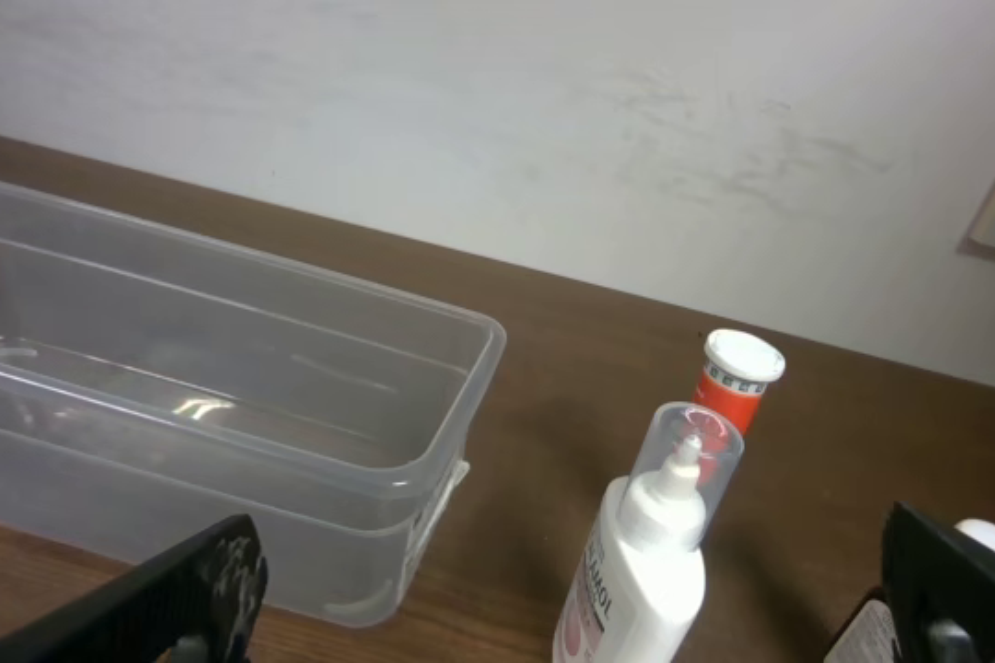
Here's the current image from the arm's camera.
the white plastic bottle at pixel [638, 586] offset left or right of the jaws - 2.8 cm right.
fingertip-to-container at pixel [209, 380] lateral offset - 20.5 cm left.
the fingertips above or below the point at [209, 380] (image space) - Below.
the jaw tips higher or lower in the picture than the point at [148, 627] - Higher.
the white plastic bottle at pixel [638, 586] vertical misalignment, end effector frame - 8.4 cm down.
